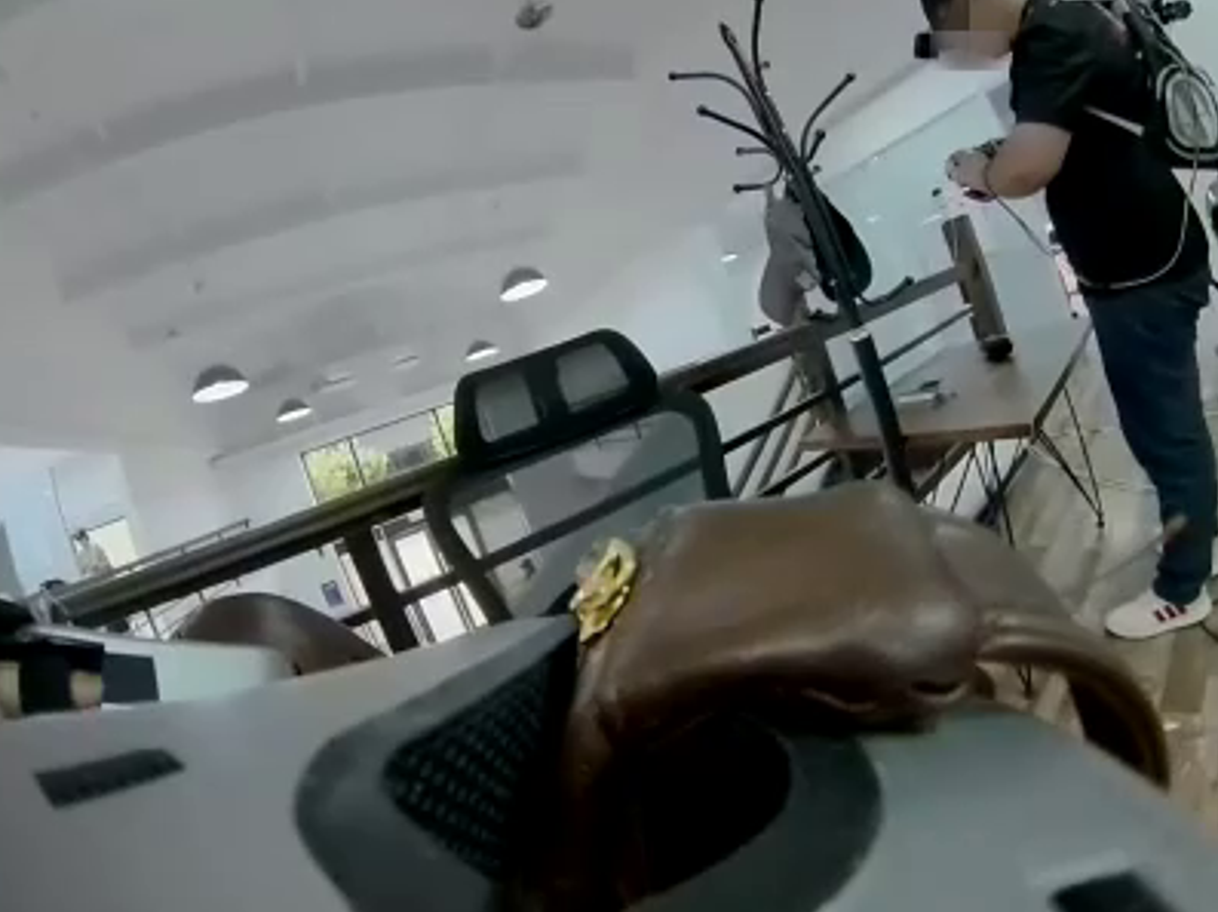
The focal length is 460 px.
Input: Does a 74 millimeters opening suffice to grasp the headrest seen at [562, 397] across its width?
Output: no
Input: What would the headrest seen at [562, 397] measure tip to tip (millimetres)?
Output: about 346 millimeters
